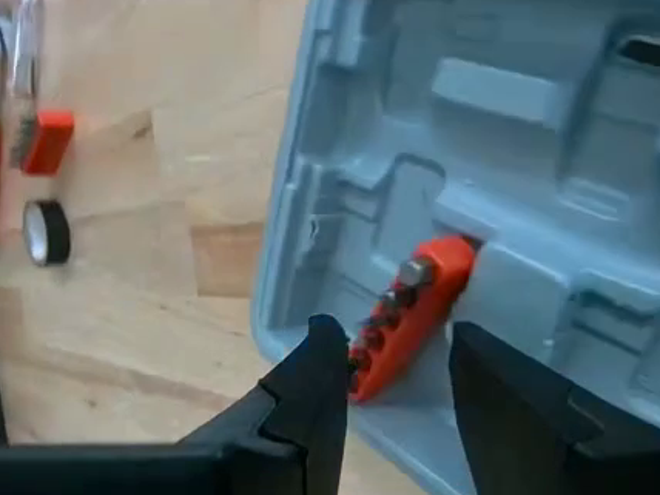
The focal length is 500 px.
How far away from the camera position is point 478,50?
0.123 metres

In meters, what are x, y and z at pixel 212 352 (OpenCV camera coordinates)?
(-0.053, 0.047, 0.227)

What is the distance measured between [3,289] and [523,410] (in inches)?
18.54

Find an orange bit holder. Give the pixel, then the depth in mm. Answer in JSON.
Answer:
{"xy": [404, 312], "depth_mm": 126}

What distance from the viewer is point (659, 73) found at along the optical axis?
0.320ft

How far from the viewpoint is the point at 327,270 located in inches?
6.32

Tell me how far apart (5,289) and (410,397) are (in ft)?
1.345

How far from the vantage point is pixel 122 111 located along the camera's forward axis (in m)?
0.257

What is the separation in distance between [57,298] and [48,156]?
3.87 inches

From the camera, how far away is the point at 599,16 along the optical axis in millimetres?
103

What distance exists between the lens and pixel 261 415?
6.4 cm

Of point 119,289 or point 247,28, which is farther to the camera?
point 119,289

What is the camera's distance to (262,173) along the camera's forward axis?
7.49 inches

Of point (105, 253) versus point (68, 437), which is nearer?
point (105, 253)

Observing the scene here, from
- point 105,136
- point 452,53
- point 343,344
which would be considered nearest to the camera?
point 343,344

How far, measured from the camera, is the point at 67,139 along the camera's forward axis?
0.990 feet

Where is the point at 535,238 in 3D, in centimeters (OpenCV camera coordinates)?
(4.8, -0.2, 11.5)

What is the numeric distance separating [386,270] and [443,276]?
1.13 inches
